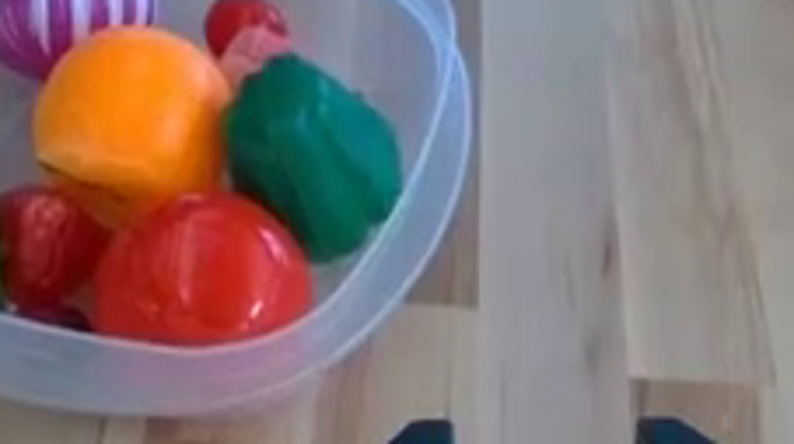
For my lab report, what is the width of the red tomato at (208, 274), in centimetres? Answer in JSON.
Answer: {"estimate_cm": 5.2}
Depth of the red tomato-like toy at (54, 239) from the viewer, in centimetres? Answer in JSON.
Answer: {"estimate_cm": 29.3}
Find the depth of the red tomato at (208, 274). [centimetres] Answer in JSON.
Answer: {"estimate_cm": 27.7}
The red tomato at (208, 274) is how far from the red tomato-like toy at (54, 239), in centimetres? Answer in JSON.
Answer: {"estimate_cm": 4.7}
